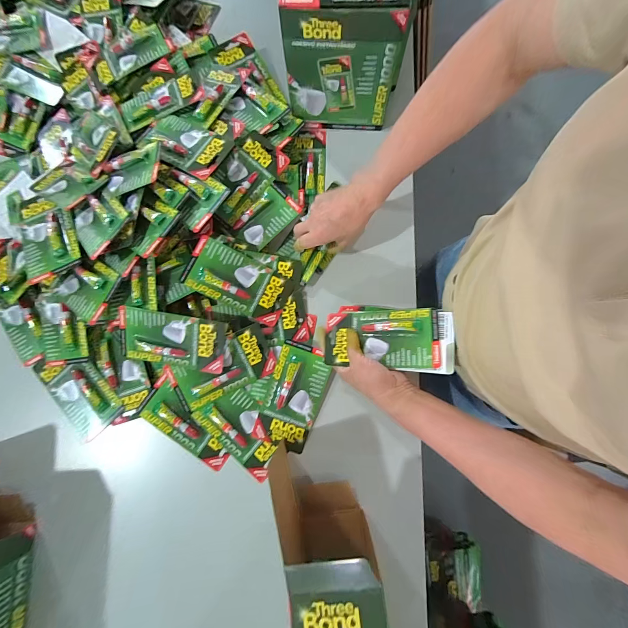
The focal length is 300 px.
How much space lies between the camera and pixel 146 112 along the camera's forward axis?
0.522m

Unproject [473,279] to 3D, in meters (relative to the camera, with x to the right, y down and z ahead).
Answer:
(0.189, -0.041, 0.356)

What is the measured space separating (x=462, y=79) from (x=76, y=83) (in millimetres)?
695

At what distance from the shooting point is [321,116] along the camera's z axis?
0.550 m

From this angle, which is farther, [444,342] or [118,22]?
[118,22]

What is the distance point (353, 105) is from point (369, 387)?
0.477m

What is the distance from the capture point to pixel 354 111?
1.755 ft

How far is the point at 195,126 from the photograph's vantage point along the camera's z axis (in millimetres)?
514

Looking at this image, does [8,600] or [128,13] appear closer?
[8,600]

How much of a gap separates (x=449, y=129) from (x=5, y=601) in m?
0.825

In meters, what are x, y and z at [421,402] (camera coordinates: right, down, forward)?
(0.140, 0.116, 0.393)

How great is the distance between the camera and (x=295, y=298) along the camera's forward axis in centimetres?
51.3

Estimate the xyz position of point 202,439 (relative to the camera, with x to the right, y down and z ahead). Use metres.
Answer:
(-0.176, 0.198, 0.474)

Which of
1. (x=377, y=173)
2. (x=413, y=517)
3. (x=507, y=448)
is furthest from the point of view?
(x=413, y=517)

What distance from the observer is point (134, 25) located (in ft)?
1.892

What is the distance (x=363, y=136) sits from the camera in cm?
57.6

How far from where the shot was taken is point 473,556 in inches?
37.58

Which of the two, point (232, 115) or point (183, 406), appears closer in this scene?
point (183, 406)

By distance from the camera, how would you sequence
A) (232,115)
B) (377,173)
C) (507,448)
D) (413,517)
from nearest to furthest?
(507,448)
(377,173)
(413,517)
(232,115)

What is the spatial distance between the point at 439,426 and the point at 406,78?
1.059 meters

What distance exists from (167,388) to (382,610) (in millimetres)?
393

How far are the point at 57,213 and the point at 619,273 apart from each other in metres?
0.678

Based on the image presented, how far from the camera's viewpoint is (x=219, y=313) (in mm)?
511
